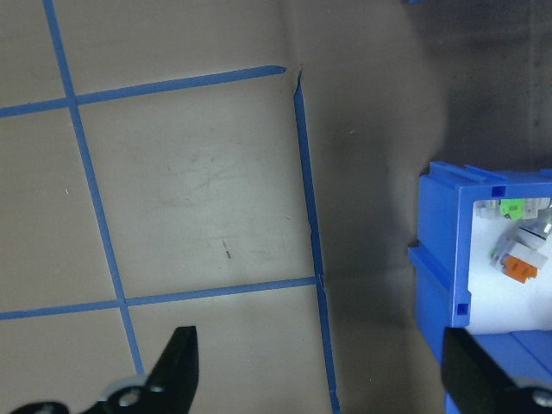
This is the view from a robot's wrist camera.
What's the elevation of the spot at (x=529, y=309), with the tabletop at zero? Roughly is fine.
1 inch

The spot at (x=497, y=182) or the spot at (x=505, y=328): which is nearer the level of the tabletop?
the spot at (x=505, y=328)

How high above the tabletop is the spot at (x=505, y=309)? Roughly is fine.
1 inch

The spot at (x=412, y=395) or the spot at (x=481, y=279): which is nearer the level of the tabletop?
the spot at (x=412, y=395)

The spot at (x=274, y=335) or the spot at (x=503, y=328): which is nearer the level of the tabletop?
the spot at (x=274, y=335)

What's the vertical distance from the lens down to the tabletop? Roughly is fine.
17 inches

